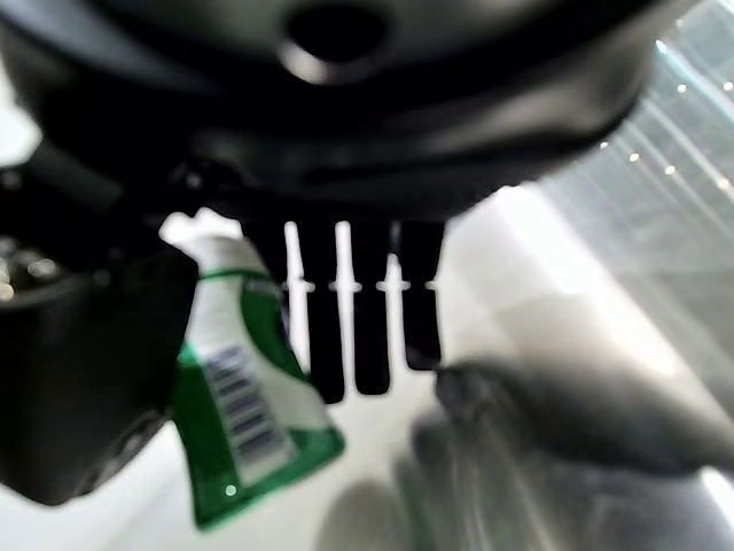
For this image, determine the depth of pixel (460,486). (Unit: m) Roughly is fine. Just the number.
0.13
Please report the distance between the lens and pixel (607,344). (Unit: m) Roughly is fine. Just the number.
0.14
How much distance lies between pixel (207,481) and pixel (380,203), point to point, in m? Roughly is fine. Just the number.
0.08
